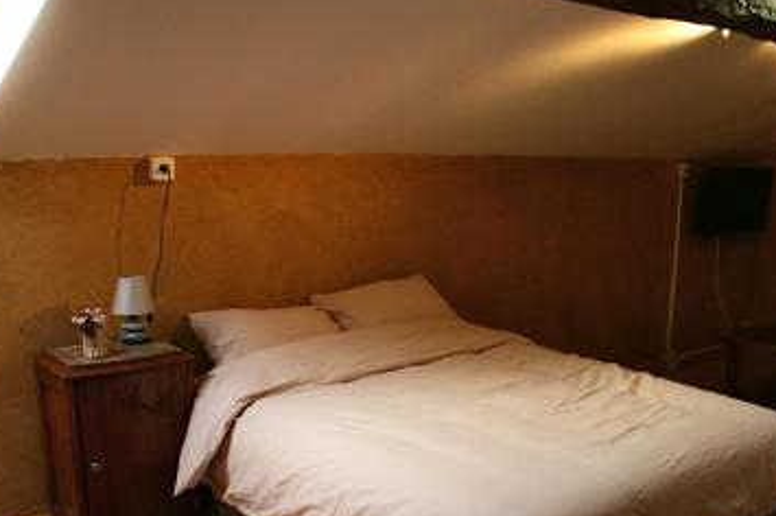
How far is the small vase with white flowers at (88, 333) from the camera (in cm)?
274.4
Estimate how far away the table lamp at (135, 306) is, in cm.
282.0
